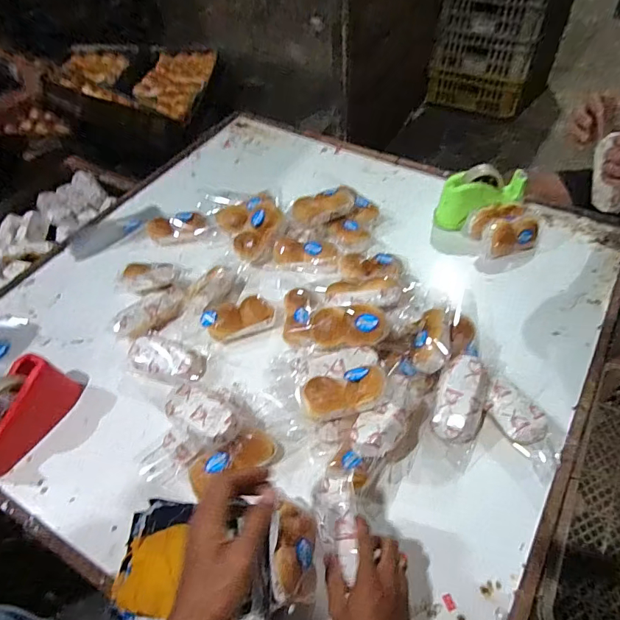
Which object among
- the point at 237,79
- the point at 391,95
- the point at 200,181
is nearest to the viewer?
the point at 200,181

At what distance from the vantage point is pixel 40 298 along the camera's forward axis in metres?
1.009

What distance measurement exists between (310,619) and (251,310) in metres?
0.543

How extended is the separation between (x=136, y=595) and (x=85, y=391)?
40.3cm

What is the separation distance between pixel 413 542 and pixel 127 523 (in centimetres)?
44.0

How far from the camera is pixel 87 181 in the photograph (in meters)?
1.437

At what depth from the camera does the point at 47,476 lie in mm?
714

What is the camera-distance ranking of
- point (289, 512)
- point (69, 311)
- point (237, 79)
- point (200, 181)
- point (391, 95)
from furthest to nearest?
point (237, 79) > point (391, 95) > point (200, 181) > point (69, 311) > point (289, 512)

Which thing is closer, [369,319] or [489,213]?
[369,319]

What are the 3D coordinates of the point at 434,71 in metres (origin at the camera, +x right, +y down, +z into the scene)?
(0.536, -0.979, 1.987)

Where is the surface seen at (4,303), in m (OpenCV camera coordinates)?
(-0.670, -0.002, 1.002)

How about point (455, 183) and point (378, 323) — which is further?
point (455, 183)

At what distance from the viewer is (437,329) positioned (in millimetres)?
713

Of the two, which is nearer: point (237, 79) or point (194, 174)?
point (194, 174)

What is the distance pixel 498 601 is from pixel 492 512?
121 millimetres

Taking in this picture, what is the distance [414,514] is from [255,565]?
0.819ft

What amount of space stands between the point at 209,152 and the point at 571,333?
1089mm

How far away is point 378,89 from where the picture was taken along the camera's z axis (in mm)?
1669

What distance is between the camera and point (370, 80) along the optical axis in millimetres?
1603

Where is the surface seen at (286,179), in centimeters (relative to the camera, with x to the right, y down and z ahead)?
(-6.0, -34.4, 127.0)

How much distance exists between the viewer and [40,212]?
1363 millimetres

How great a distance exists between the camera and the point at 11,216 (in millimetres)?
1322

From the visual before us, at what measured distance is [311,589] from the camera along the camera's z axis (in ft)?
1.704
